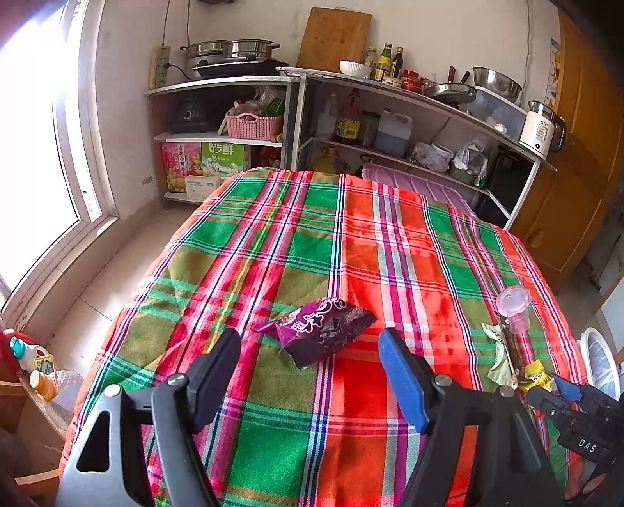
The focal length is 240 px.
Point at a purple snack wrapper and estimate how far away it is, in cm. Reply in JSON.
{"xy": [317, 330], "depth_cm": 12.7}
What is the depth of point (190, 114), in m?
0.840
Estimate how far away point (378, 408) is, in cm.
13.6
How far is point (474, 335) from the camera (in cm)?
18.6
